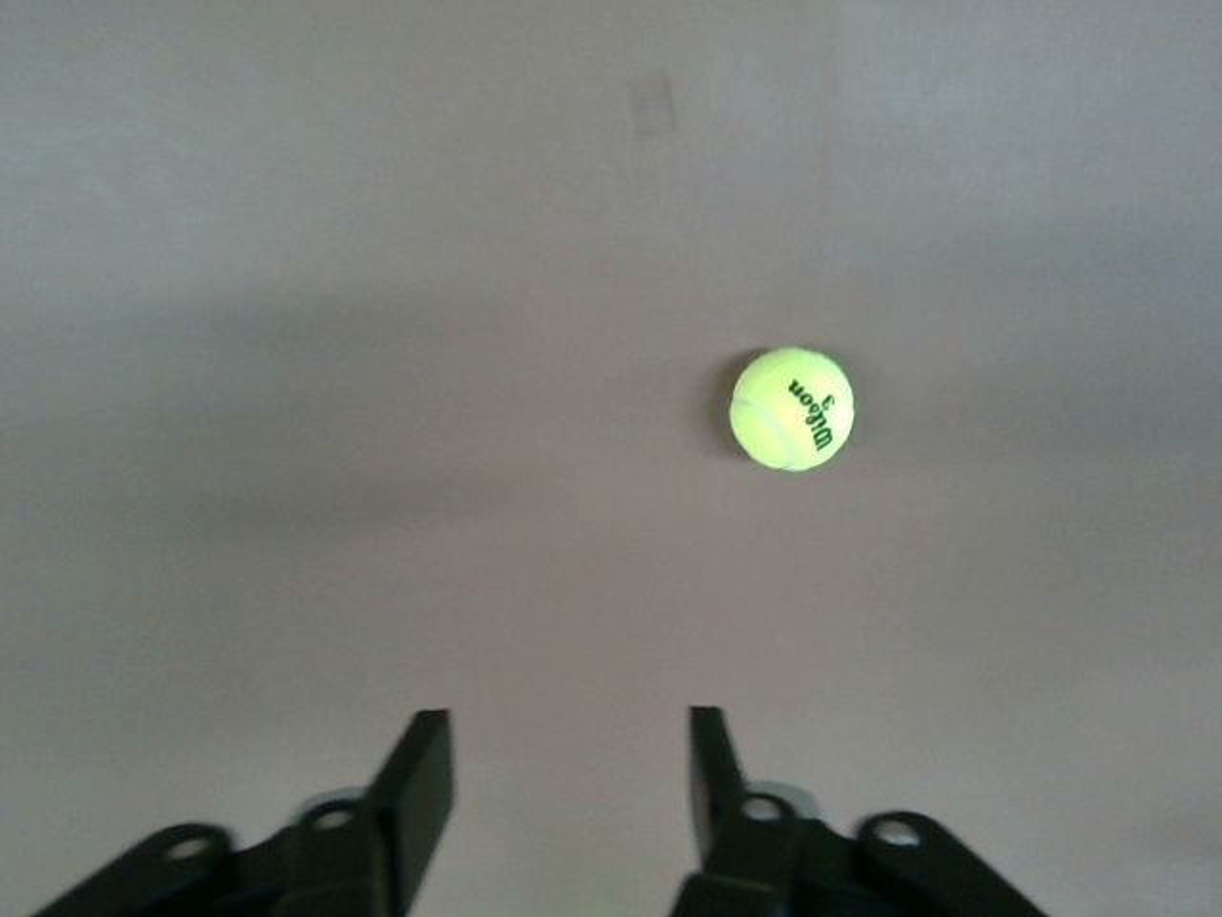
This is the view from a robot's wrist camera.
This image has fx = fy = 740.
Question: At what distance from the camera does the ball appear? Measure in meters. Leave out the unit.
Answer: 0.39

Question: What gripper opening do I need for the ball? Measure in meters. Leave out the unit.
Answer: 0.06

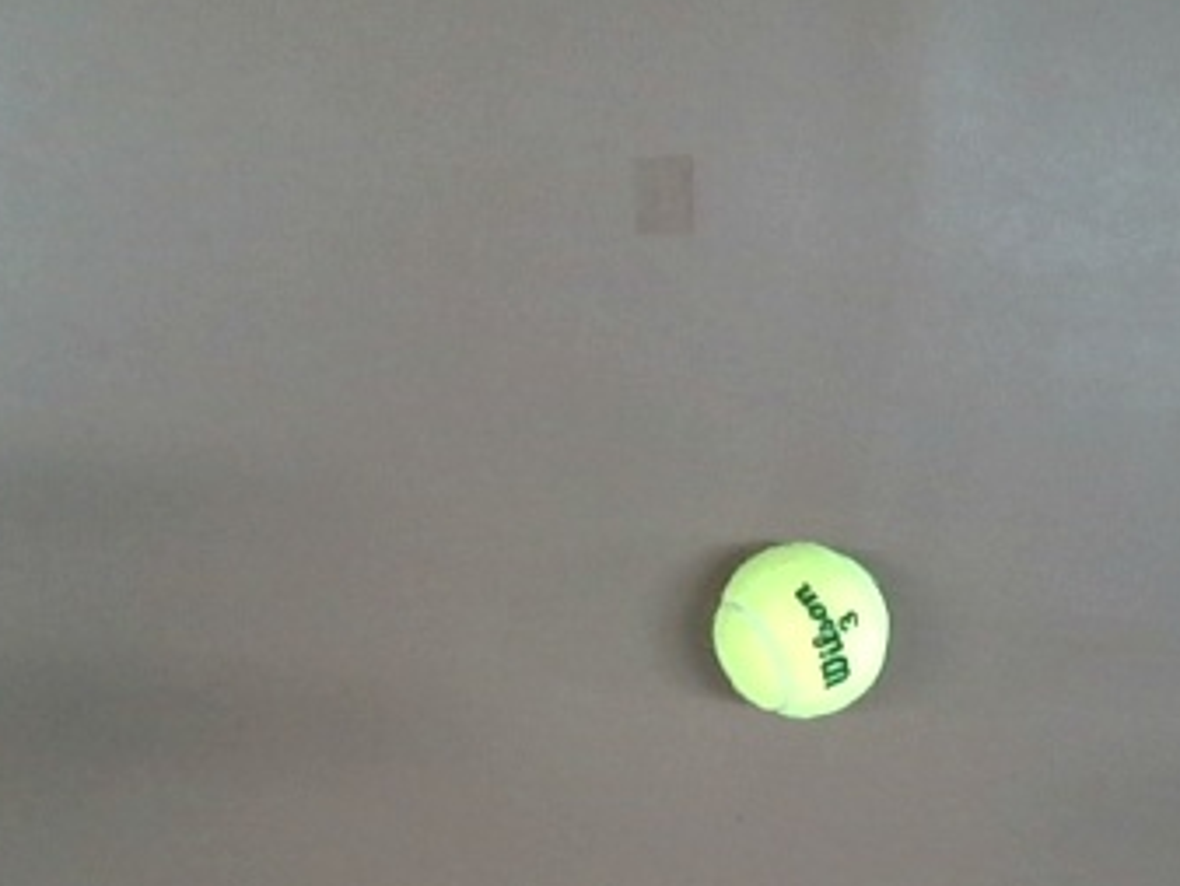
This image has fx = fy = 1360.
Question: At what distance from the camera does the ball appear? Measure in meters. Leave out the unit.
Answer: 0.51

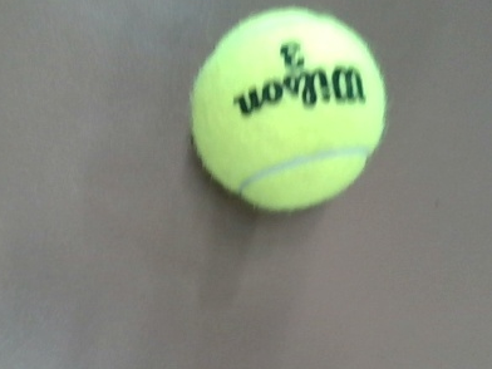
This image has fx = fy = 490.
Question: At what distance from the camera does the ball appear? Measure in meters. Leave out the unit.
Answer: 0.15

